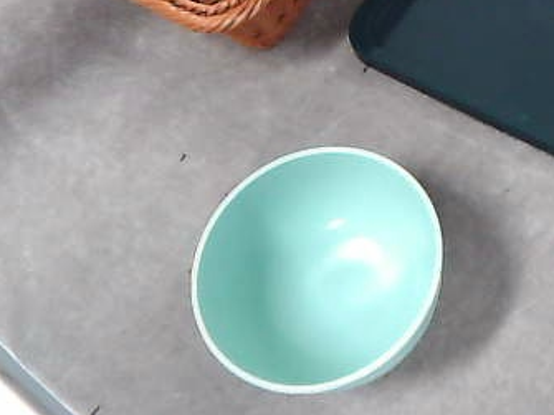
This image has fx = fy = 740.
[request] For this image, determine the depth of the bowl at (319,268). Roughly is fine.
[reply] 39 cm
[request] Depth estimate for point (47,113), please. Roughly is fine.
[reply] 53 cm
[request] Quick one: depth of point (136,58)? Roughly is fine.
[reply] 52 cm
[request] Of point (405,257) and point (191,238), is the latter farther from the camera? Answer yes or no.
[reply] yes
